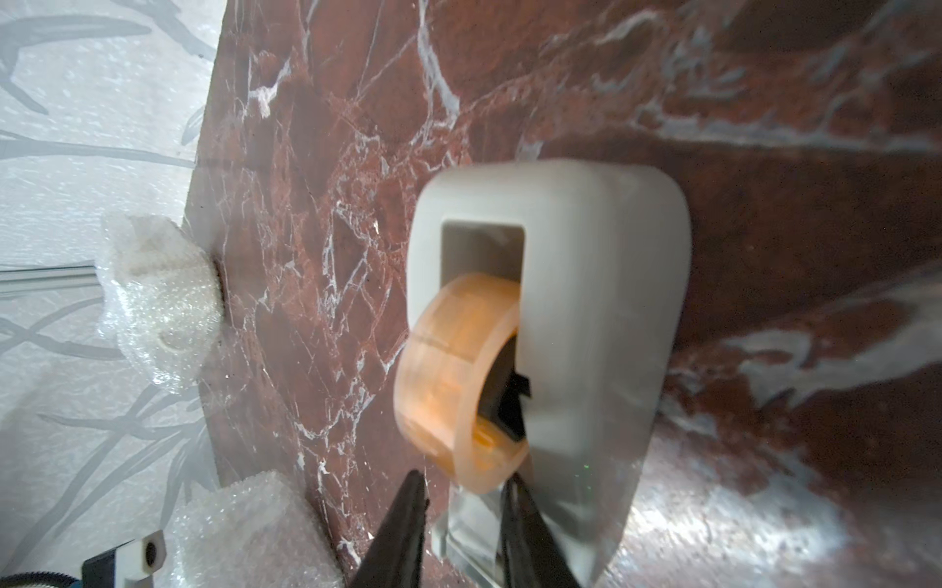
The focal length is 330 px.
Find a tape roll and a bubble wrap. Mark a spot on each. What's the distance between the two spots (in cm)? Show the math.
Tape roll: at (469, 321), depth ≈ 6.7 cm
Bubble wrap: at (162, 317), depth ≈ 38.3 cm
Gap across the image ≈ 34.8 cm
Depth gap = 38.3 − 6.7 = 31.6 cm
Total distance = √(gap across the image² + depth gap²) = √(34.8² + 31.6²) = 47.0 cm
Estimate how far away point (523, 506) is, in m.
0.08
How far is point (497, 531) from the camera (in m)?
0.09
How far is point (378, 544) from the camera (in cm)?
6.8
